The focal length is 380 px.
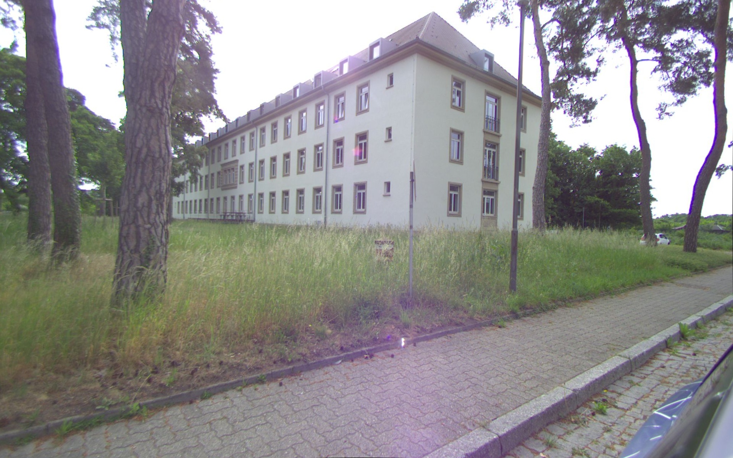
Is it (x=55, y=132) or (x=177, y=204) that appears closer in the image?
(x=55, y=132)

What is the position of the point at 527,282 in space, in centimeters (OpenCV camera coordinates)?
(296, 100, 678)

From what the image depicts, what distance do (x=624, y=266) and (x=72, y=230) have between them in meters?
13.0

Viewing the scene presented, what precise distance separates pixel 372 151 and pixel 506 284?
2076 cm

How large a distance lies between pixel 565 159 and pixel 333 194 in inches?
2392

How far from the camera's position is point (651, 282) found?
978 cm

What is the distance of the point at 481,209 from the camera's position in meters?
27.7

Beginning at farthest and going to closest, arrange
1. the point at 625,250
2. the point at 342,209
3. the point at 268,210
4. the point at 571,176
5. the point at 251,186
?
the point at 571,176 → the point at 251,186 → the point at 268,210 → the point at 342,209 → the point at 625,250

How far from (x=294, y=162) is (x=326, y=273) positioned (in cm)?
3102

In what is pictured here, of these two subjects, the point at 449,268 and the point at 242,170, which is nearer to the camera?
the point at 449,268

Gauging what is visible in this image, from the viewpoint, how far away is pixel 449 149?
82.7 feet

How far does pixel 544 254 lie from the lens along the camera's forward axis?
8.09m

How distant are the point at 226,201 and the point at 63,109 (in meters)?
44.5

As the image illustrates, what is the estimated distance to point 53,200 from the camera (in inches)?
283

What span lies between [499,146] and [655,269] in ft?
63.0

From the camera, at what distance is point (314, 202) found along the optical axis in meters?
32.5

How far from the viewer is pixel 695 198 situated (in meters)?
17.9

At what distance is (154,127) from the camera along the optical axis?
439cm

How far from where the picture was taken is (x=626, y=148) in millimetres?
65079

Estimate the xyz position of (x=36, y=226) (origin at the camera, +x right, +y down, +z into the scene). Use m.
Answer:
(-7.07, 0.03, 8.24)

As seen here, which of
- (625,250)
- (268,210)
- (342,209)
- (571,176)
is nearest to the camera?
(625,250)

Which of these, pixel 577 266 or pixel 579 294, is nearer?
pixel 579 294

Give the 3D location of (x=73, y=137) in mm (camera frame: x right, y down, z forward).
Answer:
(-5564, -1609, 7320)
